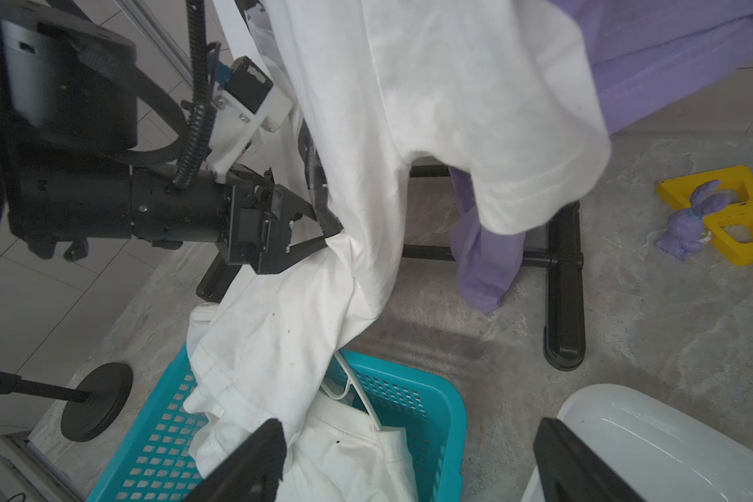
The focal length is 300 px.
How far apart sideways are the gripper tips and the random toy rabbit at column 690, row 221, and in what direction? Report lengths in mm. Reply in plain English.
306 mm right to line up with the random toy rabbit at column 690, row 221.
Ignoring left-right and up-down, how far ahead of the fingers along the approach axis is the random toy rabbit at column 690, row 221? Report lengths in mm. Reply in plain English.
Something like 248 mm.
